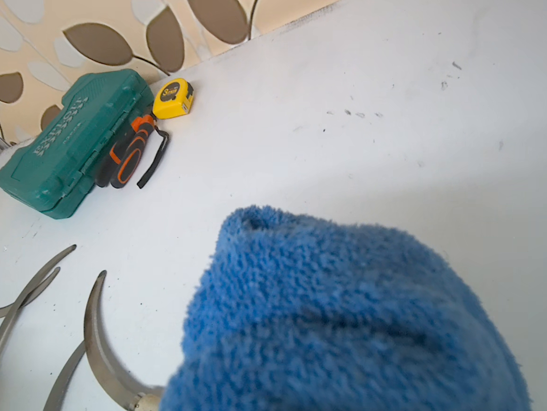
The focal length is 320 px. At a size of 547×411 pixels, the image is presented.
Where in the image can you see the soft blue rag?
(337,366)

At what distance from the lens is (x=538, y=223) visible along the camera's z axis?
8.72 inches

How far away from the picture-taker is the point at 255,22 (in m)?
0.51

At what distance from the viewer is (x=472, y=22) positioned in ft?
1.15

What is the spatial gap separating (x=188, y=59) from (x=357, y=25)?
0.935 ft

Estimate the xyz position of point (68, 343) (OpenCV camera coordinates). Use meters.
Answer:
(-0.217, 0.135, 0.300)

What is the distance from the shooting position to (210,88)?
477 millimetres

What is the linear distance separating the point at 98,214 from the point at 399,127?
0.37m

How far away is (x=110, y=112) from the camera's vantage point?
45.6 cm

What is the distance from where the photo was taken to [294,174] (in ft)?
1.05

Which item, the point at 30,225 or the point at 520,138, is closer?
the point at 520,138

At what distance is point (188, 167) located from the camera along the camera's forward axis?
39.0cm

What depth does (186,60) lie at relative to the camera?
55.4 cm

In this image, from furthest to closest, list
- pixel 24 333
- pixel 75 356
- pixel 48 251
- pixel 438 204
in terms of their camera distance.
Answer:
pixel 48 251 > pixel 24 333 > pixel 75 356 > pixel 438 204

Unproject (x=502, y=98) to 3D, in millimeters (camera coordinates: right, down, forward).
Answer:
(180, -78, 285)

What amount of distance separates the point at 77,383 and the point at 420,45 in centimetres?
46.4

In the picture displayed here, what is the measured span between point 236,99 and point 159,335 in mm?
296

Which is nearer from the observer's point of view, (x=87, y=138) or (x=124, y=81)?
(x=87, y=138)
